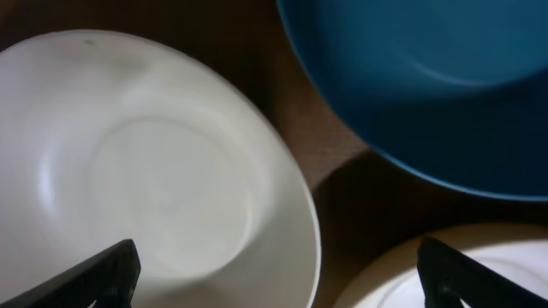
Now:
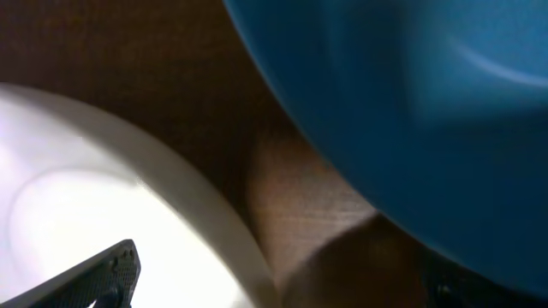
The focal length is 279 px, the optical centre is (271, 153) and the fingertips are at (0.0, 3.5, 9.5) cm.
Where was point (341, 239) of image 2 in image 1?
[343, 170]
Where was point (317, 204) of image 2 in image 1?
[327, 143]
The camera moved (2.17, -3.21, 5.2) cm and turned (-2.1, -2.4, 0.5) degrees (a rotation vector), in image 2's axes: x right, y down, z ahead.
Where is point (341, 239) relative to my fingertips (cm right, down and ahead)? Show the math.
Match in image 1: (343, 170)
Lens distortion: small
Corrected for the turn = (343, 170) rotated by (2.1, 2.4, -0.5) degrees = (356, 159)
Disparity in y = 159 − 239 = -80 px
Pixels from centre = 159 − 153 = 6 px
Depth = (focal length × move down − pixels from centre × move ahead) / disparity = (279 × (-3.21) − 6 × 5.2) / (-80) = (-895.59 − 31.2) / (-80) = -926.79 / (-80) = 11.6 cm
Right of the camera = (x − centre x) × depth / focal length = (341 − 271) × 11.6 / 279 = 2.9 cm
Down from the camera = (y − centre y) × depth / focal length = (239 − 153) × 11.6 / 279 = 3.6 cm
Offset = (right, down, depth) − fingertips = (2.9, 3.6, 11.6) − (0.0, 3.5, 9.5) = (2.9, 0.1, 2.1) cm
Between the fingers? no
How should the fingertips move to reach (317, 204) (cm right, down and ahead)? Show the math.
Match in image 1: (327, 143)
Lens distortion: small
Corrected for the turn = (327, 143) rotated by (2.1, 2.4, -0.5) degrees = (339, 132)
Disparity in y = 132 − 204 = -72 px
Pixels from centre = 132 − 153 = -21 px
Depth = (focal length × move down − pixels from centre × move ahead) / disparity = (279 × (-3.21) − (-21) × 5.2) / (-72) = (-895.59 − (-109.2)) / (-72) = -786.39 / (-72) = 10.9 cm
Right of the camera = (x − centre x) × depth / focal length = (317 − 271) × 10.9 / 279 = 1.8 cm
Down from the camera = (y − centre y) × depth / focal length = (204 − 153) × 10.9 / 279 = 2.0 cm
Offset = (right, down, depth) − fingertips = (1.8, 2.0, 10.9) − (0.0, 3.5, 9.5) = (1.8, -1.5, 1.4) cm
Between the fingers? no
